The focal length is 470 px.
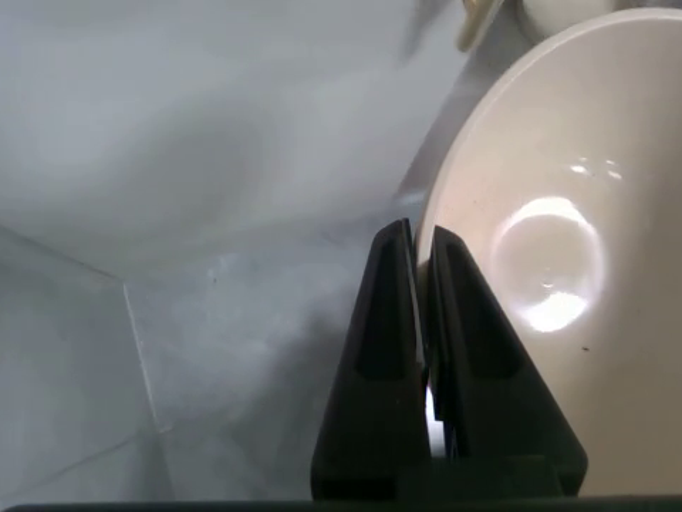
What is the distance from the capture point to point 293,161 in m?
0.449

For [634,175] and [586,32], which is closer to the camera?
[586,32]

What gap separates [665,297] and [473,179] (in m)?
0.089

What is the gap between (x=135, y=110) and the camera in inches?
11.63

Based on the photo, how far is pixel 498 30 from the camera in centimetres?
47.5

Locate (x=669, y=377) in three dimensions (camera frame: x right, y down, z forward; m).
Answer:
(0.116, 0.043, 0.151)

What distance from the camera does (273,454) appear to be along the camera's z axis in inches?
29.20

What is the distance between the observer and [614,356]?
6.33 inches

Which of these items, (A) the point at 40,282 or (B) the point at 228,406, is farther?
(B) the point at 228,406

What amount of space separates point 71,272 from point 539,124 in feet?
1.791

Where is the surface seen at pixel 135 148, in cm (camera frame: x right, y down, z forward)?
(-14.2, -7.5, 33.8)

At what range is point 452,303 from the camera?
0.291 feet

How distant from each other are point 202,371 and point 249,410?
96 millimetres

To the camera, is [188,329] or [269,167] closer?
[269,167]

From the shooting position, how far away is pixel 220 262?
79.3 cm

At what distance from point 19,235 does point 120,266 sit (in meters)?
0.184

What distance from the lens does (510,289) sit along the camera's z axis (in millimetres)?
163
